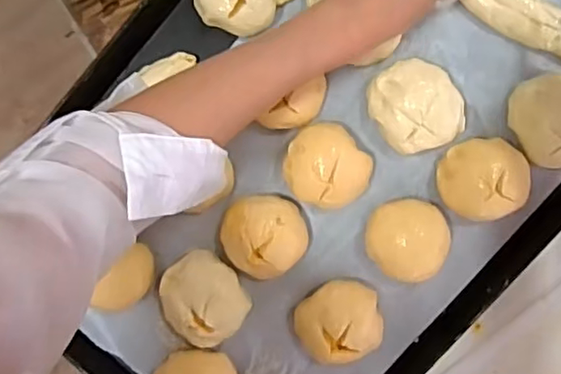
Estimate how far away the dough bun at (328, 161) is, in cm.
50.9
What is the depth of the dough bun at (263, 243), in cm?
51.5
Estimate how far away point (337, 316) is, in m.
0.496
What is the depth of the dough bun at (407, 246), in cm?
51.2
